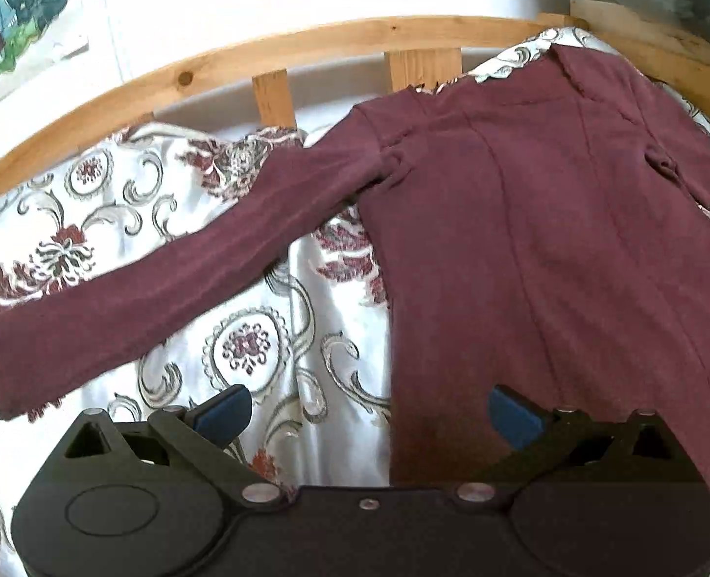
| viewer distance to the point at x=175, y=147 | 39.5 centimetres |
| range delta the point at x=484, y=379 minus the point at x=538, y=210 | -7.6 centimetres |
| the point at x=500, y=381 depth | 20.6 centimetres |
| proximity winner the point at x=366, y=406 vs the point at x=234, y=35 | the point at x=366, y=406 |
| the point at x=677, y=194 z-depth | 25.5 centimetres |
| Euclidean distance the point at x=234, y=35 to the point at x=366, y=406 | 51.2 centimetres |
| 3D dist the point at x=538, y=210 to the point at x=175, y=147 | 41.2 centimetres |
